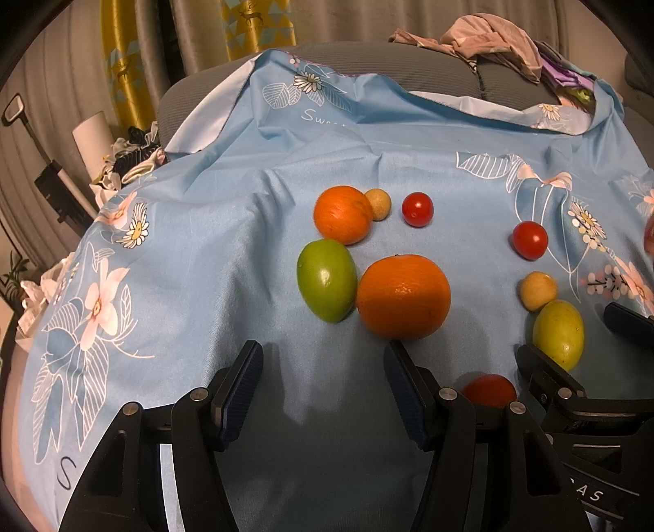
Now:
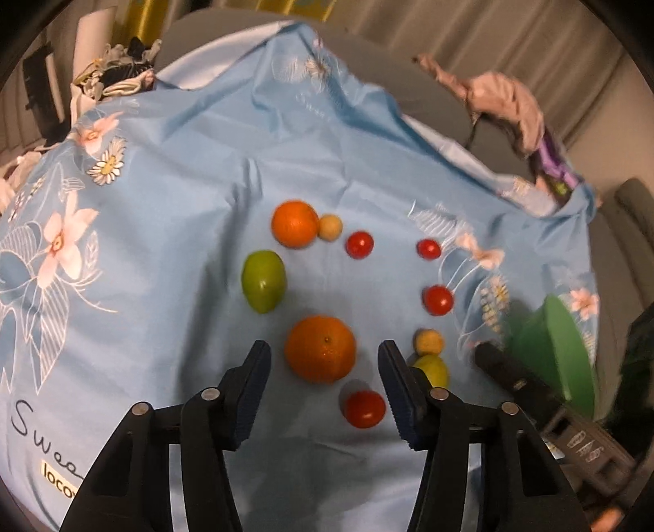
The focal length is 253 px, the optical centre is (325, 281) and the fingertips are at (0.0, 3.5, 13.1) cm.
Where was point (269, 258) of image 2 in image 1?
[326, 244]
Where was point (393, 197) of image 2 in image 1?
[433, 154]
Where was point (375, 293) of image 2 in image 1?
[456, 257]
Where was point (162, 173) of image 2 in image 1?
[185, 216]
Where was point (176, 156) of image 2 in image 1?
[196, 199]
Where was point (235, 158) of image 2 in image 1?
[251, 175]
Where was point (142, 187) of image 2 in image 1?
[168, 235]
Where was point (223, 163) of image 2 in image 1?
[241, 183]
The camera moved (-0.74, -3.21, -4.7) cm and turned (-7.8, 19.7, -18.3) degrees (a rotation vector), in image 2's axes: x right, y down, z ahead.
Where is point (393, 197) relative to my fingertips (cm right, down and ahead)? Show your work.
Same point in image 1: (433, 154)
Lens distortion: too large to triangulate
Estimated depth ~ 27.6 cm
Right of the camera ~ 8.0 cm
Down from the camera ~ -9.8 cm
From the fingertips = (right, down, depth) - fingertips = (8.0, -9.8, 27.6) - (0.0, 3.5, 13.1) = (8.0, -13.3, 14.5) cm
Between the fingers? no
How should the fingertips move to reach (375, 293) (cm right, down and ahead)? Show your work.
Same point in image 1: (456, 257)
Lens distortion: noticeable, but triangulation still works here
Corrected for the turn = (456, 257) rotated by (7.8, -19.7, 18.3) degrees = (367, 252)
Parallax in y = 252 - 293 = -41 px
Pixels from centre = 252 - 281 = -29 px
Depth = (focal length * move down - pixels from centre * move ahead) / parallax = (253 * (-3.21) - (-29) * (-4.7)) / (-41) = (-812.13 - 136.3) / (-41) = -948.43 / (-41) = 23.1 cm
Right of the camera = (x - centre x) * depth / focal length = (375 - 325) * 23.1 / 253 = 4.6 cm
Down from the camera = (y - centre y) * depth / focal length = (293 - 281) * 23.1 / 253 = 1.1 cm
From the fingertips = (right, down, depth) - fingertips = (4.6, 1.1, 23.1) - (0.0, 3.5, 13.1) = (4.6, -2.4, 10.0) cm
Between the fingers? no
